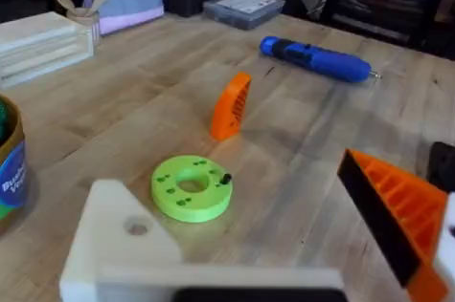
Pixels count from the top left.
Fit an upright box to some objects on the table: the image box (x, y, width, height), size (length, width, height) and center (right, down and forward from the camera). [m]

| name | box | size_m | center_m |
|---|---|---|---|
| lime green plastic ring | [151, 156, 82, 67] | [0.085, 0.077, 0.022] | [-0.041, 0.043, 0.380] |

